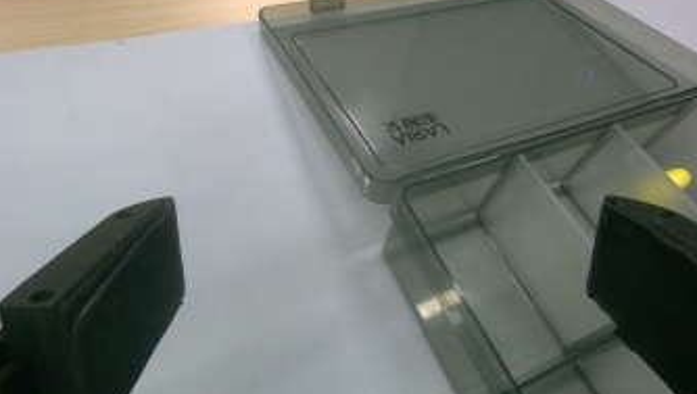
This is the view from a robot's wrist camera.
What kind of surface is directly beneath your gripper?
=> A plain white surface
Depth check: is the spot at pixel (x=485, y=361) in front of the spot at pixel (x=280, y=78) from the camera's point of view? Return a boolean.
=> True
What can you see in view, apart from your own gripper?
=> An open compartment box with a lid, and a small yellow object
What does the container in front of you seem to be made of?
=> It seems to be made of see-through, grey-tinted plastic.
Which is at less depth: the spot at pixel (x=245, y=17) or the spot at pixel (x=230, y=272)?
=> spot at pixel (x=230, y=272)
Need to know if the spot at pixel (x=533, y=92) is further from the camera than the spot at pixel (x=61, y=107). Return a boolean.
=> True
Is the lid seen at (x=489, y=71) further back in the scene than the spot at pixel (x=664, y=155)? Return a boolean.
=> True
